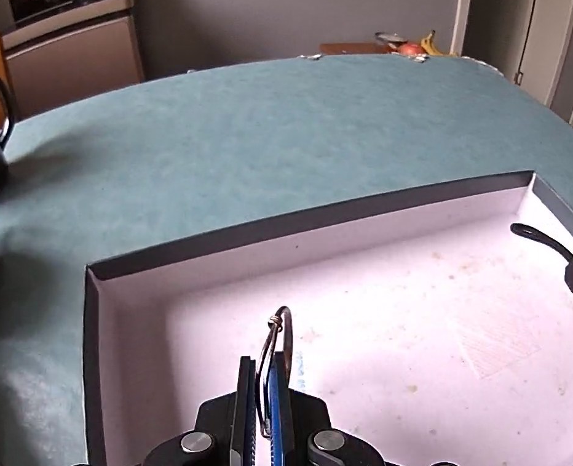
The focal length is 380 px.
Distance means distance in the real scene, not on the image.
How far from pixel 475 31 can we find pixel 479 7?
159 millimetres

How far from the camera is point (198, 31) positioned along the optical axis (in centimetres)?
115.1

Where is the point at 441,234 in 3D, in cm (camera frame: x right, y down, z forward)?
(10.1, -0.1, 23.3)

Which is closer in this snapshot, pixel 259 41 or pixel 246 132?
pixel 246 132

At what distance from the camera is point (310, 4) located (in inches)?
47.00

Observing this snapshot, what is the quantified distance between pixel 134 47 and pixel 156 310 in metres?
0.867

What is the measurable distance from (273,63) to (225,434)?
46.5cm

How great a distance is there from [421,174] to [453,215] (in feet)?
0.219

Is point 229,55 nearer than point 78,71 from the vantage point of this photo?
No

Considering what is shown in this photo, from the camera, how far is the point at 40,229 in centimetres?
24.3

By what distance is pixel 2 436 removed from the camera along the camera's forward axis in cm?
13.4

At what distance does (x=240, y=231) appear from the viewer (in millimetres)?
184

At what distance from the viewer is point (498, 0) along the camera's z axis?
168.2cm

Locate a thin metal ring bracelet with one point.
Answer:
(280, 339)

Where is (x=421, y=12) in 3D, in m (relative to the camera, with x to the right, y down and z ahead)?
(0.563, -0.925, 1.307)

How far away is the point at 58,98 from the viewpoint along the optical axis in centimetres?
81.4

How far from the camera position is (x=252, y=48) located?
49.40 inches

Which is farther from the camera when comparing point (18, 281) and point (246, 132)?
point (246, 132)
